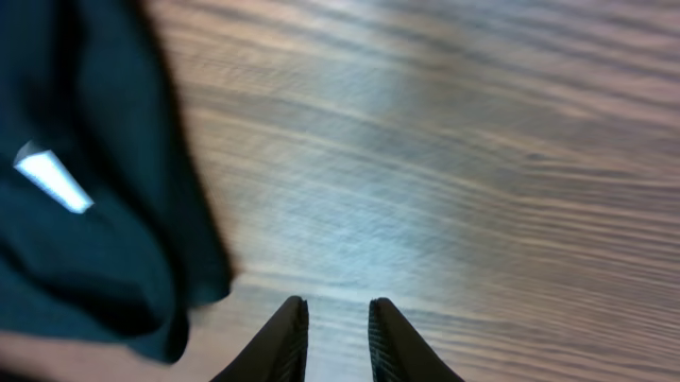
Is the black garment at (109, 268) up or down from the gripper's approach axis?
down
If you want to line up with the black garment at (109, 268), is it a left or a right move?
left
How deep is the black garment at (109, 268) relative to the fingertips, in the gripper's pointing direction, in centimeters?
10
